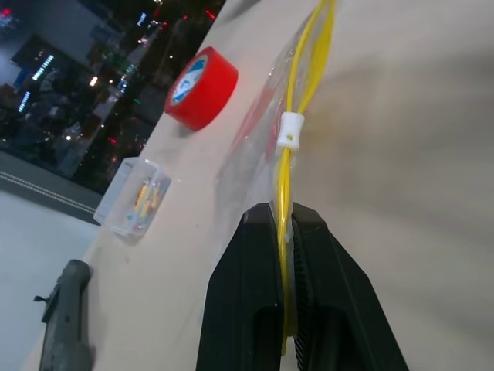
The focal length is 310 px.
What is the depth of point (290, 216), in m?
0.078
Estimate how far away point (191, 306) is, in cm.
24.3
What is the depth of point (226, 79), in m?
0.385
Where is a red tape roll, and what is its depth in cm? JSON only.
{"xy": [203, 88], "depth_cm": 37.5}
